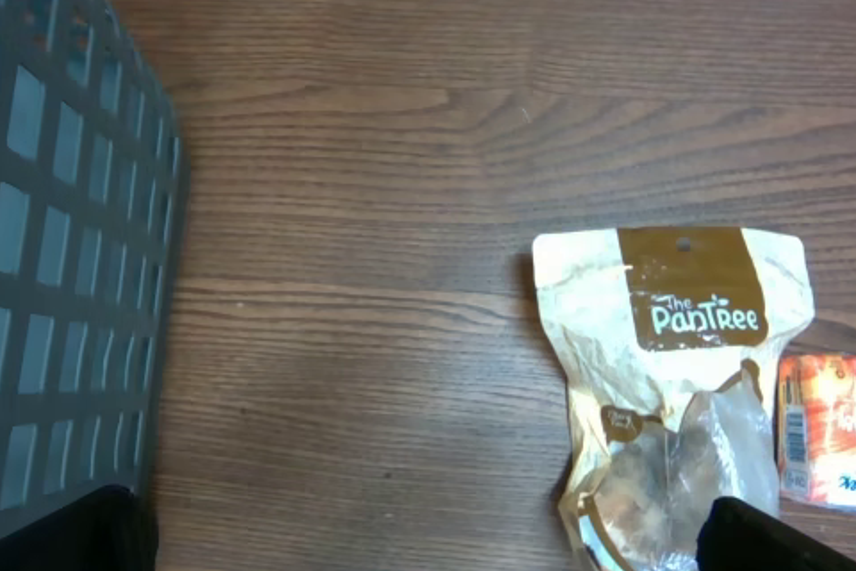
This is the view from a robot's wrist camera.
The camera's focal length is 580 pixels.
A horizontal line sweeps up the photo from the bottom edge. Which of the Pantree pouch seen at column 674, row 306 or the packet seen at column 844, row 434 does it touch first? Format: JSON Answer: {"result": "the packet"}
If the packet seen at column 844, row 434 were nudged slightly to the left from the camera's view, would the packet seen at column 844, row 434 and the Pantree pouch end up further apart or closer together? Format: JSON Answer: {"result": "closer together"}
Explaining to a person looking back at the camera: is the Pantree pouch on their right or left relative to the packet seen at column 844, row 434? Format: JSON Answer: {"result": "right"}
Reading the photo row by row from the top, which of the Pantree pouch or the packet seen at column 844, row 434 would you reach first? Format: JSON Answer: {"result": "the Pantree pouch"}
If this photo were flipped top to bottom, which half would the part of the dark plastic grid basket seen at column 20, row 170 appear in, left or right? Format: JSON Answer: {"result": "left"}
